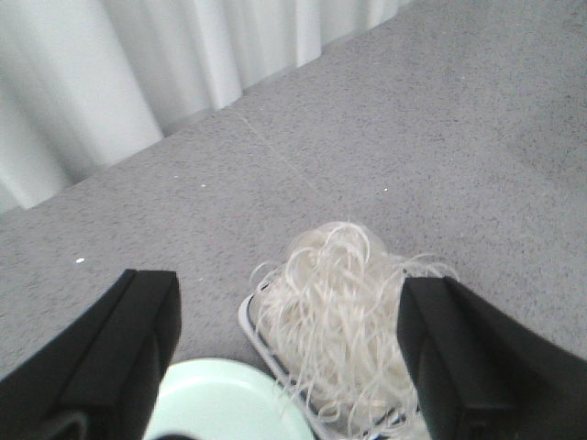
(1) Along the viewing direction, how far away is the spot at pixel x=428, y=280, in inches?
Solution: Roughly 4.2 inches from the viewpoint.
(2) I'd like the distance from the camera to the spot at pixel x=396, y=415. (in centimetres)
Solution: Depth: 32.7 centimetres.
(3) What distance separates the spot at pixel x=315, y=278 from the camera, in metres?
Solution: Roughly 0.334 metres from the viewpoint.
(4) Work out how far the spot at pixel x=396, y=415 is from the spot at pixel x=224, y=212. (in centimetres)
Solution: approx 26.9 centimetres
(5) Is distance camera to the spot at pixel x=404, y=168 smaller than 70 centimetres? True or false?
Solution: True
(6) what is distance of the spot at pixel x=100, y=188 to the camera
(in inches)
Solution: The camera is 20.9 inches from the spot at pixel x=100, y=188.
